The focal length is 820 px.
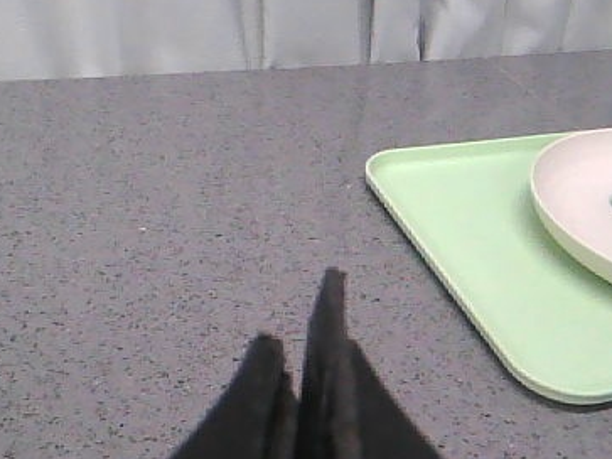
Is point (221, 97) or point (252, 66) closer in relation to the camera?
point (221, 97)

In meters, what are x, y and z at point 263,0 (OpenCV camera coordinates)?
(-0.038, -0.207, 0.746)

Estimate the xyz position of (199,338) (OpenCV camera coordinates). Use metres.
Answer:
(-0.057, 0.058, 0.446)

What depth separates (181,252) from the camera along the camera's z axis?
1.688ft

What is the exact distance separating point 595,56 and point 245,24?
37.9 cm

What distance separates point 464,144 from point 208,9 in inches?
10.63

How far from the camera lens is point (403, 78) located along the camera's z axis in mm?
786

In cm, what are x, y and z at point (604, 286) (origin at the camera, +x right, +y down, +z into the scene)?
(18.1, 3.4, 50.4)

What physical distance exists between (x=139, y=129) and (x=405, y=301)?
0.28m

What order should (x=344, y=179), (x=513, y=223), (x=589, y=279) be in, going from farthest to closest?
1. (x=344, y=179)
2. (x=513, y=223)
3. (x=589, y=279)

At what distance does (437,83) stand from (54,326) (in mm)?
461

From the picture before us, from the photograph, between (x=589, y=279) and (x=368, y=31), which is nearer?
(x=589, y=279)

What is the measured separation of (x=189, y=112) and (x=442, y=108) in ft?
0.73

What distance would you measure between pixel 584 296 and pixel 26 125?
43.4 centimetres

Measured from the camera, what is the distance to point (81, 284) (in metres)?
0.48

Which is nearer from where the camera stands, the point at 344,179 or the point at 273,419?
the point at 273,419

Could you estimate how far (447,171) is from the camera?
0.62 meters

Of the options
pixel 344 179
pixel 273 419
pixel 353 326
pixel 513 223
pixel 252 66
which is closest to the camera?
pixel 273 419

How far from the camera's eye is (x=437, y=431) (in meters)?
0.40

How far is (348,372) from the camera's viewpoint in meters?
0.10

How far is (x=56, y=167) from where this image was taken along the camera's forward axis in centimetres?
59.6

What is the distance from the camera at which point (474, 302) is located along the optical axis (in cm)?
48.0

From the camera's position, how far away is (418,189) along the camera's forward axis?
59.1cm
